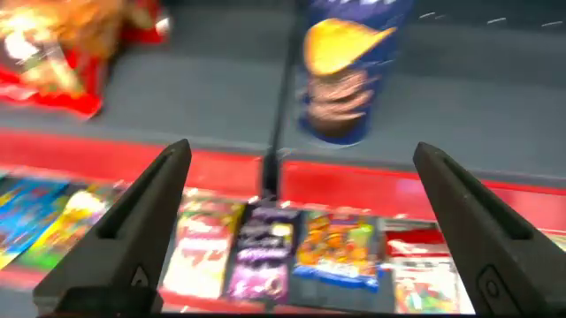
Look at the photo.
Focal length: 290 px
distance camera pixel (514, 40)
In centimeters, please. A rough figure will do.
about 39 cm
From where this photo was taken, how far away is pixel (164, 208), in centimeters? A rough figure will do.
about 10 cm
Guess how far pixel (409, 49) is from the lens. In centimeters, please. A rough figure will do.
about 36 cm
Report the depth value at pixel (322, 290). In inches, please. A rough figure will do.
about 22 in
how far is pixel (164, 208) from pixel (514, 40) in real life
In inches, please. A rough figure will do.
about 20 in
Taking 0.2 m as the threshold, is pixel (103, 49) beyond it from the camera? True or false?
true
